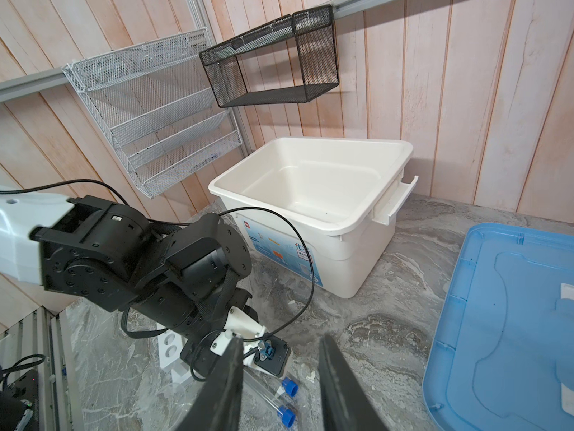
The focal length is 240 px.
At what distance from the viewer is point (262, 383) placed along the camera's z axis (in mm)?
342

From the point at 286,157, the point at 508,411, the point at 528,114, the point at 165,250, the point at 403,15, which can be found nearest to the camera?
the point at 165,250

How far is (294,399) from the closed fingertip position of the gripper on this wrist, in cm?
28.5

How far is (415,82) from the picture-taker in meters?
0.458

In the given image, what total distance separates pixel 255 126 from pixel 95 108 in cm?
45.2

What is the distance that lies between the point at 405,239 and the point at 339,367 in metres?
0.453

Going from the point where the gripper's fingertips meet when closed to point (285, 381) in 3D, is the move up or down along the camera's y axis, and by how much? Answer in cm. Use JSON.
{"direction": "down", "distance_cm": 16.1}

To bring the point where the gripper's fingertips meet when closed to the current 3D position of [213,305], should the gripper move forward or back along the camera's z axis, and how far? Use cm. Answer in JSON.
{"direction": "forward", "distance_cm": 14.8}

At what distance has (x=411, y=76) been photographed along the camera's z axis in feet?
1.503

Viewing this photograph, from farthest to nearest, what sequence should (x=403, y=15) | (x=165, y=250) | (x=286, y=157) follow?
(x=286, y=157) > (x=403, y=15) > (x=165, y=250)

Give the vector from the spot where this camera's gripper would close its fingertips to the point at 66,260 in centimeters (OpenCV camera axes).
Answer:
(-17.3, -1.5, 9.2)

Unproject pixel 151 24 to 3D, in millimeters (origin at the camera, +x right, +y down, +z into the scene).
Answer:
(-369, -487, 635)

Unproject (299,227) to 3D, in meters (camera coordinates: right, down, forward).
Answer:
(0.017, 0.016, 0.341)

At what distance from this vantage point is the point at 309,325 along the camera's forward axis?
0.391 meters

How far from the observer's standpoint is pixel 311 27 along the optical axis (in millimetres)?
422

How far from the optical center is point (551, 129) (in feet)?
1.228

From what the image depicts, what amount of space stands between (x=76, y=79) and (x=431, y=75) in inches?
28.27

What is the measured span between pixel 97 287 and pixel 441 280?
45.2 cm

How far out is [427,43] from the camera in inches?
16.43

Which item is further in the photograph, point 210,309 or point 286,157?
point 286,157

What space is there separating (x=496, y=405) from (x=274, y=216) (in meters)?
0.324

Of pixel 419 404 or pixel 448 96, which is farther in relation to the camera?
pixel 448 96

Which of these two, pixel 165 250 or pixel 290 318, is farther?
pixel 290 318

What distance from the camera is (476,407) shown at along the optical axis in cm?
26.9

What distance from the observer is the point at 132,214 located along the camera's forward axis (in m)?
0.240

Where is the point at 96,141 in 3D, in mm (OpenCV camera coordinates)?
(-503, -184, 617)

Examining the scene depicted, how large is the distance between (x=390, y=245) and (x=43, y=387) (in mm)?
684
